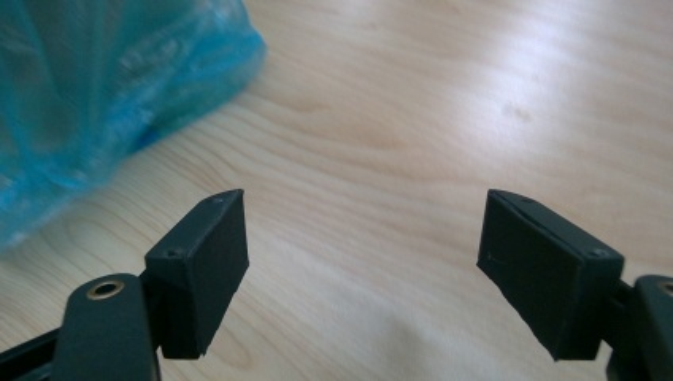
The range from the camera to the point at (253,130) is nineteen centimetres.
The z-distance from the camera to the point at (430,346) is thirteen centimetres.
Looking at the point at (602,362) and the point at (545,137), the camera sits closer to the point at (602,362).
